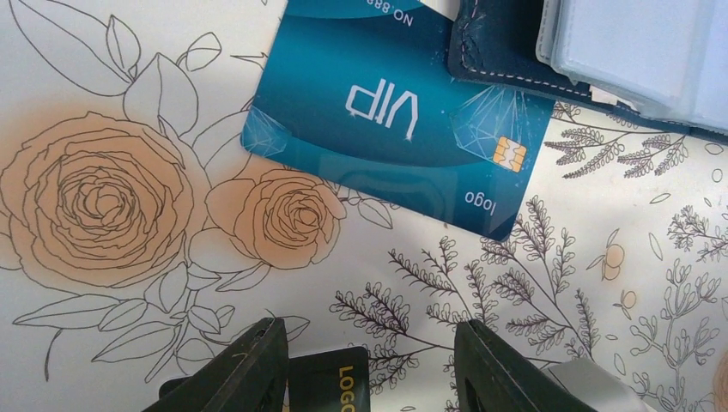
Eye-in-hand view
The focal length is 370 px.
[request] From where this photo was taken, how far away is the spot at (236, 217), in centimeters? Roughly is fine.
[reply] about 9 cm
[request] The spot at (561, 193) is further than the spot at (15, 262) by how much, in centimeters? Roughly is fine.
[reply] about 5 cm
[request] Please compute the straight-line distance between the spot at (682, 239) and the spot at (236, 217). (Unit: centimeters) Roughly is fine.
[reply] about 17 cm
[request] please estimate depth for the spot at (682, 239)
(Unit: centimeters) Roughly is fine.
[reply] about 15 cm
[request] Quick one: depth of the spot at (659, 202), in centimeters? Roughly is fine.
[reply] about 14 cm
